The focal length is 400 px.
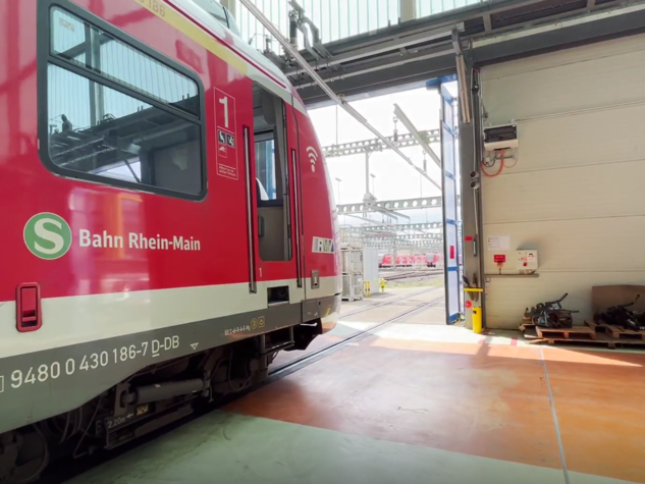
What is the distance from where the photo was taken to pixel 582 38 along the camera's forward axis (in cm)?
677

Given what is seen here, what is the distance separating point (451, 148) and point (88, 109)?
804 cm

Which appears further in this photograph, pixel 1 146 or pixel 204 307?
pixel 204 307

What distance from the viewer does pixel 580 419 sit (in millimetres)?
3289

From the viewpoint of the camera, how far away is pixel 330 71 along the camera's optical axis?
8.15 m

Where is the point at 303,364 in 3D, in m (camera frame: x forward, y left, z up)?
(5.15, 0.25, -1.58)

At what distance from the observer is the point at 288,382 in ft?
14.4

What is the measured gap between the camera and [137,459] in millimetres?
2661

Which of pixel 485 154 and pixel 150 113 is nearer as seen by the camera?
pixel 150 113

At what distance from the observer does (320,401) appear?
3.76 meters

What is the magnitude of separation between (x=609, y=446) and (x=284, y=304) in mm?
2536

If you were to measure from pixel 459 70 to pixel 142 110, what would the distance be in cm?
647

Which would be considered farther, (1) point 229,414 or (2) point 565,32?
(2) point 565,32

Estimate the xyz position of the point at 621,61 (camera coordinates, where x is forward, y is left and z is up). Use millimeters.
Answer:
(6881, -5132, 3100)

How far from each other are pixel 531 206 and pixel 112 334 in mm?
7315

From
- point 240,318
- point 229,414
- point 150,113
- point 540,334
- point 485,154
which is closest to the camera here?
point 150,113

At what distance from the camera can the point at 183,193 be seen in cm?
238

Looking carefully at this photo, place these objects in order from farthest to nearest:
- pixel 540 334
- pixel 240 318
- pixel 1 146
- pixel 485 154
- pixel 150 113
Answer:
pixel 485 154 → pixel 540 334 → pixel 240 318 → pixel 150 113 → pixel 1 146

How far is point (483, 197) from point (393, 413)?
541 cm

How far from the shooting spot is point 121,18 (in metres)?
2.14

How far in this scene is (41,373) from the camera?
1.63 m

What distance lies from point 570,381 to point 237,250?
3.91 meters

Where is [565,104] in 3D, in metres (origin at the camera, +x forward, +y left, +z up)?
(7.16, -4.34, 2.46)
